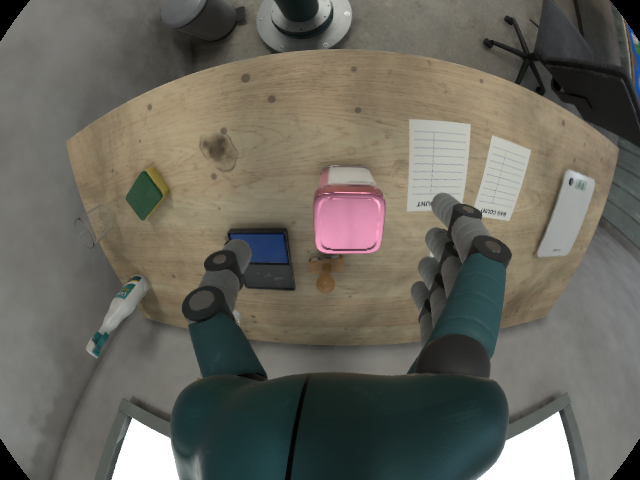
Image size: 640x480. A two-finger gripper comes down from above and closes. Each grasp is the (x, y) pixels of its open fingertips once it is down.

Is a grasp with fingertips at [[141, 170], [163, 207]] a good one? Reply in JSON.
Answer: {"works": true}

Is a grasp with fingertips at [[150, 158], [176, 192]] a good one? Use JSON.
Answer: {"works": false, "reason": "slips"}

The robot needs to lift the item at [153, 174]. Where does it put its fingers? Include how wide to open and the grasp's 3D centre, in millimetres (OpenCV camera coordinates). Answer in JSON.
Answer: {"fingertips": [[143, 168], [170, 200]], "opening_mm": 87, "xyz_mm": [-306, -104, 339]}

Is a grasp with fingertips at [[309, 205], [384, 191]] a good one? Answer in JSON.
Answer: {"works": true}

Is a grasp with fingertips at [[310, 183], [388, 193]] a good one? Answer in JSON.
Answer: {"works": true}

